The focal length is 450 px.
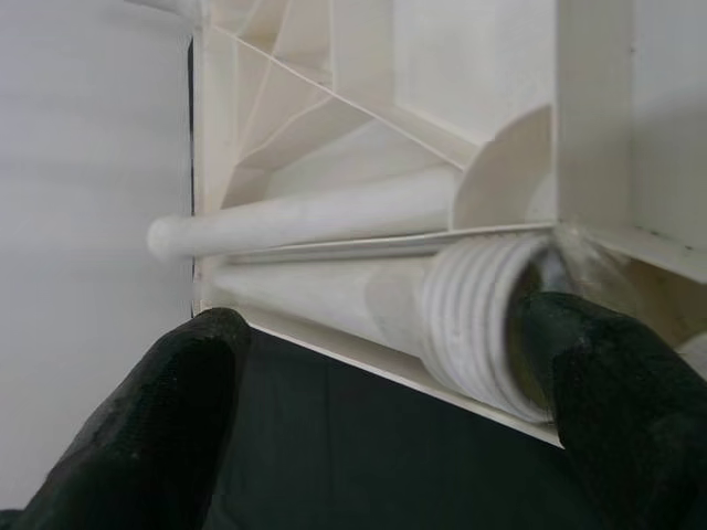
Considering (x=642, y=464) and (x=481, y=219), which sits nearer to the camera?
(x=642, y=464)

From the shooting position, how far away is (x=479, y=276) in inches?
3.98

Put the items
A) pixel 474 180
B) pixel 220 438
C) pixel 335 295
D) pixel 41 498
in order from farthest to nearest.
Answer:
pixel 335 295, pixel 474 180, pixel 220 438, pixel 41 498

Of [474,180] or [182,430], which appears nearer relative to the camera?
[182,430]

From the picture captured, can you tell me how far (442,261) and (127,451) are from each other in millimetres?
78

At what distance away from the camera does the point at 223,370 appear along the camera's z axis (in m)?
0.083

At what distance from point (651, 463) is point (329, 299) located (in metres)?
0.113

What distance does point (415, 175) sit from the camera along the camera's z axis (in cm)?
14.0

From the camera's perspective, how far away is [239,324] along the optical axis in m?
0.097

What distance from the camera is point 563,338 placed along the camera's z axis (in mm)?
79

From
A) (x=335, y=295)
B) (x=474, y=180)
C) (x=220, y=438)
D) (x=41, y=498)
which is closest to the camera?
(x=41, y=498)

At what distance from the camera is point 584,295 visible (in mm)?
100

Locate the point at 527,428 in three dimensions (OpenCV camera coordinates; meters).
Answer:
(0.038, 0.037, 0.103)

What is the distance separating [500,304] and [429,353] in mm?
24

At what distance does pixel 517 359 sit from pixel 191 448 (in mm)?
66

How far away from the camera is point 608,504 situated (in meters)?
0.066

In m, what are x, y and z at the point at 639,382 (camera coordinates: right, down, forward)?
(0.040, 0.017, 0.064)

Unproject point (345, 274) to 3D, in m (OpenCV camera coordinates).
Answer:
(-0.005, 0.003, 0.154)

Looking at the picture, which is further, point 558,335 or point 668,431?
point 558,335

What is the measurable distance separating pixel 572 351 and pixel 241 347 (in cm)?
6.3

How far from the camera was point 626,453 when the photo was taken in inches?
2.48

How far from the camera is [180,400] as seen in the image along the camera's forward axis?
2.66 inches

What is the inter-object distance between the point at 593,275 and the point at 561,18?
5.5 centimetres
